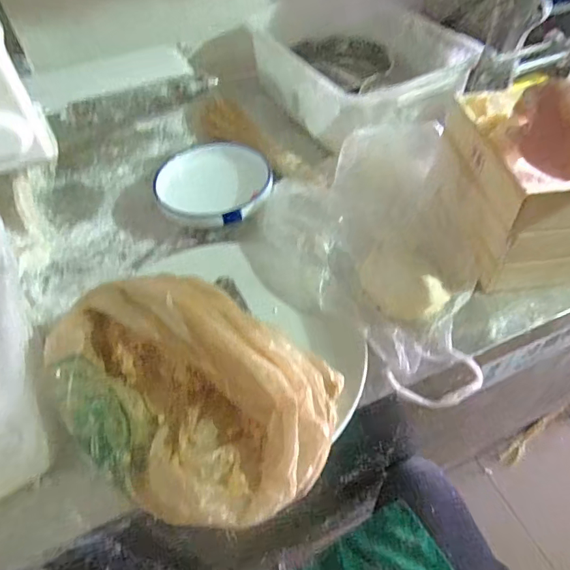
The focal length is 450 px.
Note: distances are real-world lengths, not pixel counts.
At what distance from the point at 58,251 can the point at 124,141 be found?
0.847ft

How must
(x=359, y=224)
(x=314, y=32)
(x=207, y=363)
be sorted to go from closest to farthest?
(x=207, y=363)
(x=359, y=224)
(x=314, y=32)

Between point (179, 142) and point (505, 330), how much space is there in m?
0.57

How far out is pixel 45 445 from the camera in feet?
1.31

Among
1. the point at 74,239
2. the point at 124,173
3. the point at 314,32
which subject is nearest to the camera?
the point at 74,239

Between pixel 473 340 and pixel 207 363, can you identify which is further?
pixel 473 340

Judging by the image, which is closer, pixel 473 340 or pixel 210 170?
pixel 473 340

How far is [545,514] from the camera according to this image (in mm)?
1160

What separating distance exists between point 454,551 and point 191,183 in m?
0.58

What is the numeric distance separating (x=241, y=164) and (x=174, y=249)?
0.17 metres

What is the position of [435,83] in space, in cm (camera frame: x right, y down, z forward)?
(19.9, -26.8, 60.3)

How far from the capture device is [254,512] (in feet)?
1.09

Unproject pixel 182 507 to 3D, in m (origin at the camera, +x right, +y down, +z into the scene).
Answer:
(-0.074, 0.162, 0.330)

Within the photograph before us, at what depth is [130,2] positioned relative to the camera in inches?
33.90

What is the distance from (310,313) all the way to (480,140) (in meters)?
0.26

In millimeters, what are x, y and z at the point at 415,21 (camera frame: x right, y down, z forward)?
(215, -433, 746)

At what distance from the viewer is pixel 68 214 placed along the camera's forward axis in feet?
2.13

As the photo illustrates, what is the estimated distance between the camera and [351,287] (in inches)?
19.80

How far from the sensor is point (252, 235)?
1.836 ft

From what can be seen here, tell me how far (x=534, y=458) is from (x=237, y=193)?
108.6 cm

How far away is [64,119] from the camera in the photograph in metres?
0.64

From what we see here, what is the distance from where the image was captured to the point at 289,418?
364mm

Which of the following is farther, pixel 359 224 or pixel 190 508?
pixel 359 224
